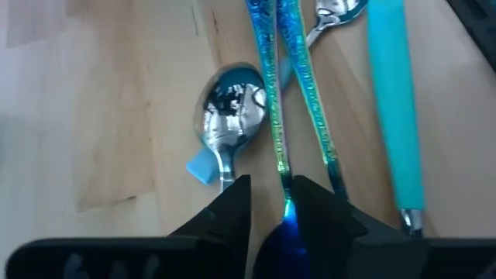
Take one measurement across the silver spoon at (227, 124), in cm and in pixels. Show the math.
Actual span ≈ 3.1 cm
Edge pixels: (195, 109), (252, 136)
Span in the image = sqrt((252 - 195)^2 + (136 - 109)^2) = 63 px
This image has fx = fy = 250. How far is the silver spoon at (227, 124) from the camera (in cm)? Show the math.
Distance = focal length * actual span / span in the image = 250 * 3.1 / 63 = 12.3 cm
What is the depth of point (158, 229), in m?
0.122
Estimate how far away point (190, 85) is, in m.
0.145
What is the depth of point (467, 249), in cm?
3.5
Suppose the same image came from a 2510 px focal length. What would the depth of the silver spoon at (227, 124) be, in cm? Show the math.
Distance = focal length * actual span / span in the image = 2510 * 3.1 / 63 = 123.5 cm
